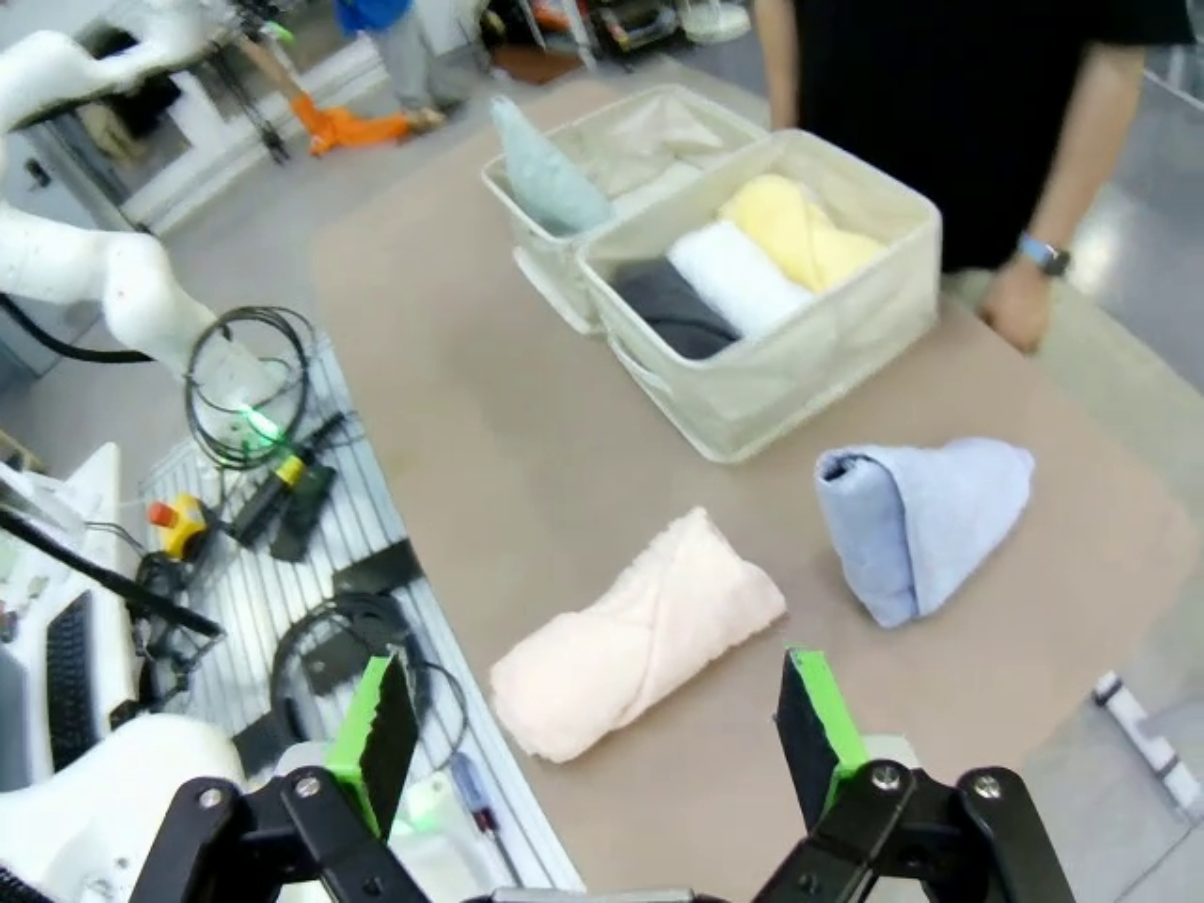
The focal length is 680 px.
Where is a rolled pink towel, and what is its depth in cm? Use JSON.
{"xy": [636, 633], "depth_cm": 46.9}
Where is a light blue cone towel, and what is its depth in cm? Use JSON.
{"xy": [922, 522], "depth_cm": 39.7}
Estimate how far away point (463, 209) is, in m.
0.962
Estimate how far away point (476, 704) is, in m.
0.710
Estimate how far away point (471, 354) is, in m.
0.784
